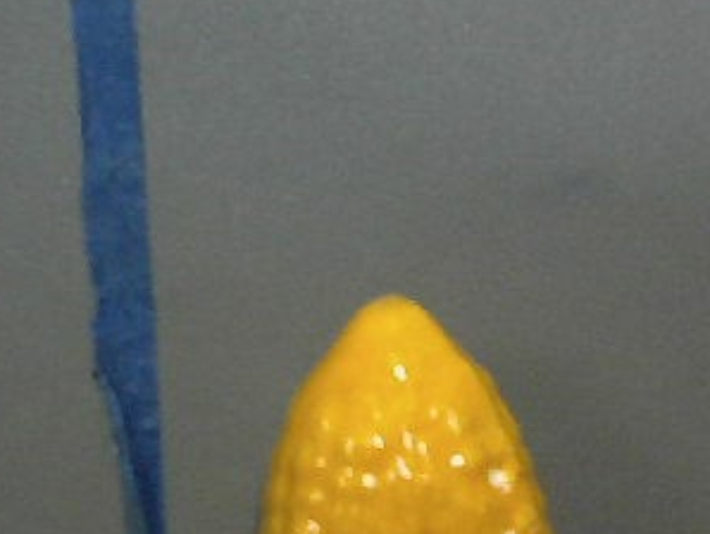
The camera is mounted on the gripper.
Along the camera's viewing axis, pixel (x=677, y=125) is 17.7cm out.
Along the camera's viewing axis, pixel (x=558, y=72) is 17.5cm out.
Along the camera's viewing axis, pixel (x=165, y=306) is 17.1cm out.
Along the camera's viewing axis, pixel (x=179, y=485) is 17.2cm out.
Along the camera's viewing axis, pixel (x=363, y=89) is 17.2cm out.
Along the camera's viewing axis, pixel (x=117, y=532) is 17.2cm out.
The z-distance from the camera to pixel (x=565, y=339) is 17.6cm.
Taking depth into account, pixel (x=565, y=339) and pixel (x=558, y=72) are 4.2cm apart.
